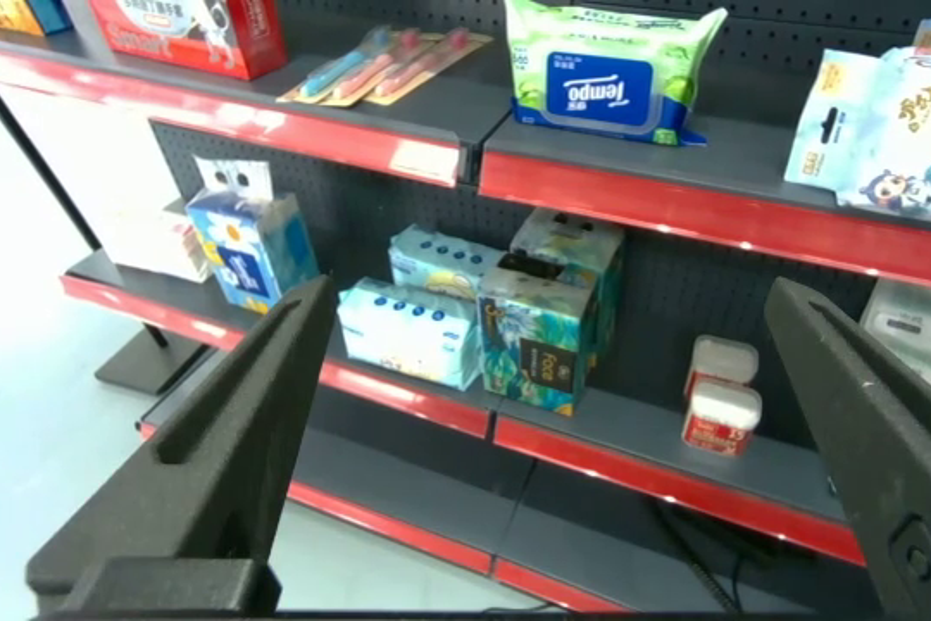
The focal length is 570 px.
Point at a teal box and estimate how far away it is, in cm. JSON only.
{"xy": [537, 299], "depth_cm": 66.5}
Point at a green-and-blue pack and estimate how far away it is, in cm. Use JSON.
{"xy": [606, 66], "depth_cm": 48.7}
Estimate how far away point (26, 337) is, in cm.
144.8
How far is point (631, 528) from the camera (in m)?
1.023
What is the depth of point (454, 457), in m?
1.106
